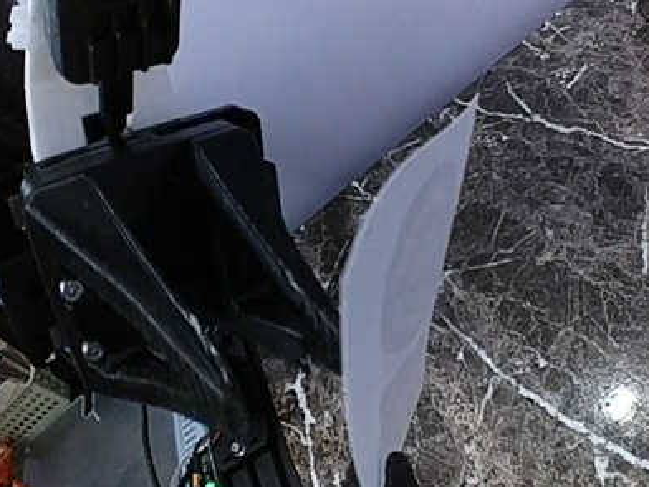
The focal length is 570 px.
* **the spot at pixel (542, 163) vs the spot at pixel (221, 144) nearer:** the spot at pixel (221, 144)
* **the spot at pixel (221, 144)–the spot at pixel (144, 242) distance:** 1.5 inches
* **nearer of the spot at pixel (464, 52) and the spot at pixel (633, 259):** the spot at pixel (633, 259)
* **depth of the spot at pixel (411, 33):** 25.9 inches
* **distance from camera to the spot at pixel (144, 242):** 6.6 inches
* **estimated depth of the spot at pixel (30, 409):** 29.4 inches
